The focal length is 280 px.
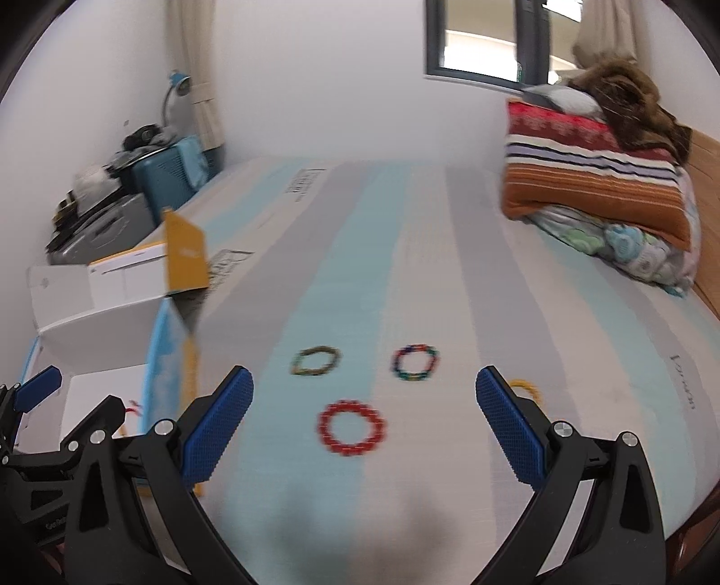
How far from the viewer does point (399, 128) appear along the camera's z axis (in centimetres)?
100.6

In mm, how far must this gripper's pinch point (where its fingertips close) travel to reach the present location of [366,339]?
275

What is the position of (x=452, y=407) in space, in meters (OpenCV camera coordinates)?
(0.105, 0.141, 0.310)

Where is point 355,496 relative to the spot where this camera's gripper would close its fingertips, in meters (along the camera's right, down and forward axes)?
(-0.013, 0.174, 0.102)

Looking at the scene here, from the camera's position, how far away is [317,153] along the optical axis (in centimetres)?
111.4

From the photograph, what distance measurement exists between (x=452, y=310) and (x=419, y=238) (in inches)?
10.24

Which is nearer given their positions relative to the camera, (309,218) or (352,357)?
(352,357)

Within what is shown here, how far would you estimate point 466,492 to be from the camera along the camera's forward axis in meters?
0.226

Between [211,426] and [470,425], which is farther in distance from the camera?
[470,425]

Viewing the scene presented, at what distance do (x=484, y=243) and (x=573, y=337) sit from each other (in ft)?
1.114

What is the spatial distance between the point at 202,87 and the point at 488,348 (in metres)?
1.438

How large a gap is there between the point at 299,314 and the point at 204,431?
38.4 cm

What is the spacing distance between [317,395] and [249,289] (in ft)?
0.887

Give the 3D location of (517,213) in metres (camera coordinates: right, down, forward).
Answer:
(0.469, -0.249, 0.751)

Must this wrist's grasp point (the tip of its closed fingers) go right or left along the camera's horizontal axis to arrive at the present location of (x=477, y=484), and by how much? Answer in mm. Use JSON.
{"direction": "right", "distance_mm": 119}

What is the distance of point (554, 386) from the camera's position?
320 millimetres

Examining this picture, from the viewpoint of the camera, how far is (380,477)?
0.812 feet

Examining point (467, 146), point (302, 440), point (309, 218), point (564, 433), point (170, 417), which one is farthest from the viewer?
point (467, 146)

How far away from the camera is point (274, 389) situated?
0.330m

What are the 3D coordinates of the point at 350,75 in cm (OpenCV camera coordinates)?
(-6.7, -89.7, 88.7)

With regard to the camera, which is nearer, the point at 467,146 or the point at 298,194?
the point at 298,194

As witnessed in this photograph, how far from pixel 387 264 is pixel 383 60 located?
92.5 centimetres

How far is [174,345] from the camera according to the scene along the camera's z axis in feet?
0.934

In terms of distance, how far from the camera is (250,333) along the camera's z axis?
0.406 metres

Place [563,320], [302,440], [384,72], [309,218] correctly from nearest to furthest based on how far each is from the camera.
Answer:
[302,440]
[563,320]
[309,218]
[384,72]

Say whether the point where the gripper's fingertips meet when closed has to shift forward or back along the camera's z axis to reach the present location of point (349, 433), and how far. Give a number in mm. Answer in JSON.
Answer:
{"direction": "forward", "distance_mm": 158}

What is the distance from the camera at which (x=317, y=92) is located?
3.091 feet
